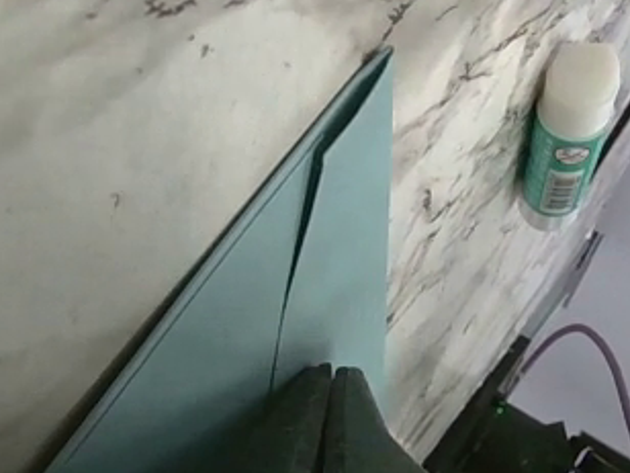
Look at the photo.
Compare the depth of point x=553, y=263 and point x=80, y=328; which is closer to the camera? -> point x=80, y=328
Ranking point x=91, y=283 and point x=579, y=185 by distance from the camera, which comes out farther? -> point x=579, y=185
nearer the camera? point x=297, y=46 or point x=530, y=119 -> point x=297, y=46
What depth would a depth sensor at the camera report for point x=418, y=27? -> 11.2 cm
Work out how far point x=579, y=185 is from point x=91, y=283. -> 18.1 cm
